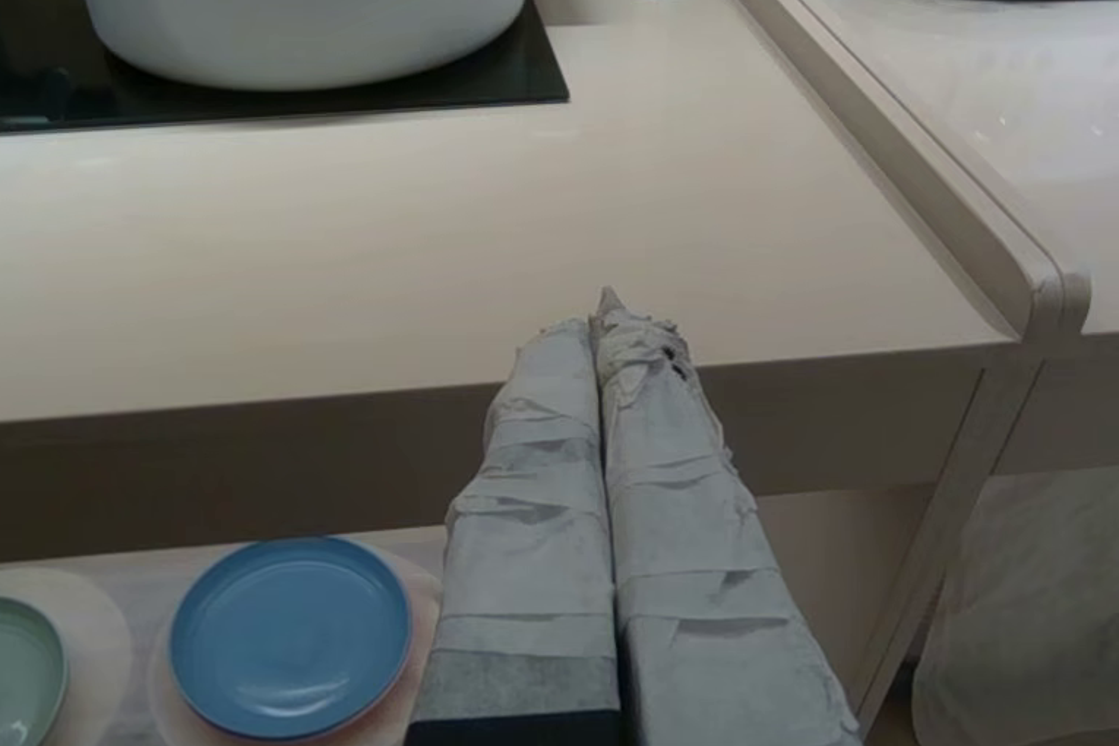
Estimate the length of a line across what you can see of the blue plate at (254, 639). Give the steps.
Real size ≈ 18.9 cm
Edge pixels: (170, 639), (408, 639)
Apparent size = 408 - 170 = 238 px
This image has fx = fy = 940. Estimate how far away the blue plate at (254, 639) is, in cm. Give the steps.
Depth = focal length × real size / apparent size = 940 × 18.9 / 238 = 74.6 cm
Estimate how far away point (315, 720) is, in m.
0.703
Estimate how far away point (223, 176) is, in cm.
52.7
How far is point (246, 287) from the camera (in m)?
0.445
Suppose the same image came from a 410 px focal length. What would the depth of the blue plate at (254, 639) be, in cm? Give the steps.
Depth = focal length × real size / apparent size = 410 × 18.9 / 238 = 32.6 cm
